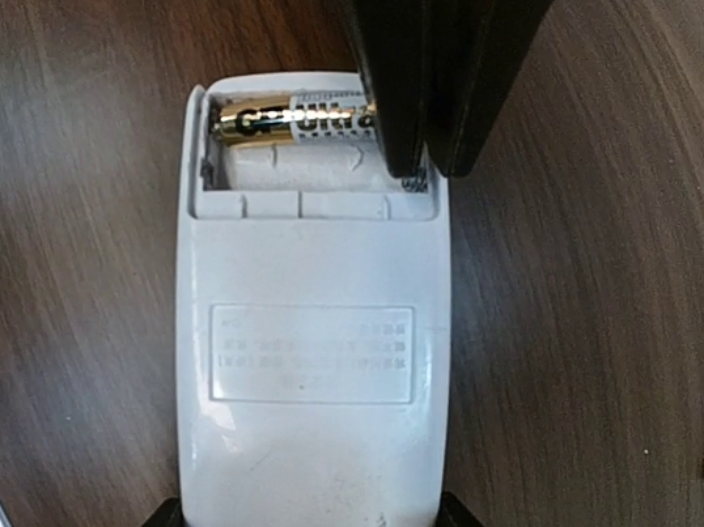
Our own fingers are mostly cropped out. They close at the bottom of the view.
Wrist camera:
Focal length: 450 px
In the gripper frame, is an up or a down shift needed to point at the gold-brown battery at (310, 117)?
up
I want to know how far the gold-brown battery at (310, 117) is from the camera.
approx. 86 millimeters
